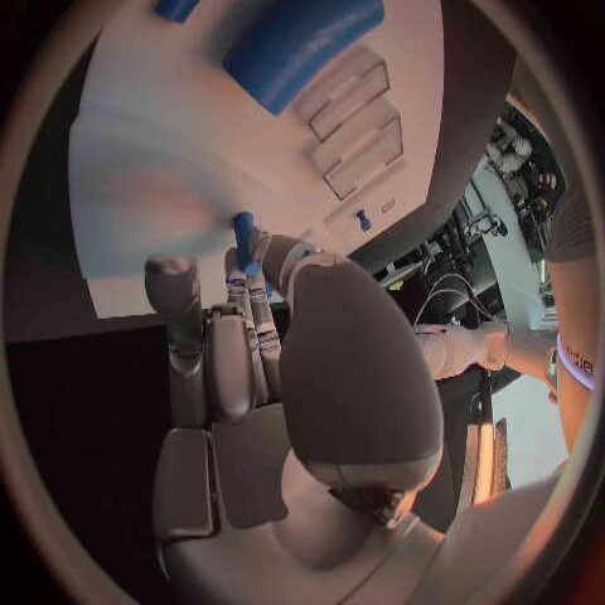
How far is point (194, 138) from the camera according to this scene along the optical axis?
0.066 metres

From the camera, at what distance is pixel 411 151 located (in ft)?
0.427

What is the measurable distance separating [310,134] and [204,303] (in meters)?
0.237

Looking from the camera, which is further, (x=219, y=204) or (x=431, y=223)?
(x=431, y=223)

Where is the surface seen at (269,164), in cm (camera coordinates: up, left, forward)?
(7.8, 2.1, 10.4)

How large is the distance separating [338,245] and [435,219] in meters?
0.366

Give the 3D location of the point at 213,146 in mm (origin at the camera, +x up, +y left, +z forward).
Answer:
(73, 50, 76)

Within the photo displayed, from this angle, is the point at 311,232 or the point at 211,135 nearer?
the point at 211,135

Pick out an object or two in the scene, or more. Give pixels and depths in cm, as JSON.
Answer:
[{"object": "small blue peg", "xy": [242, 238], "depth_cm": 11.8}]

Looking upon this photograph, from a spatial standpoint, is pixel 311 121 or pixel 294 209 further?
pixel 294 209

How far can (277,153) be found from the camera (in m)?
0.099

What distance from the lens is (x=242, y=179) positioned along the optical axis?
0.105 meters

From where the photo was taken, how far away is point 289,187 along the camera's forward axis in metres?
0.131

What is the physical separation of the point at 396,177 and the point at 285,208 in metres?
0.133

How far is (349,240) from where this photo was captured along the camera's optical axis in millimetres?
266

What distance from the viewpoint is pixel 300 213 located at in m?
0.168

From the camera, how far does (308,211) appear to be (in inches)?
6.65

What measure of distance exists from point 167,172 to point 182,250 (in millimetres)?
68
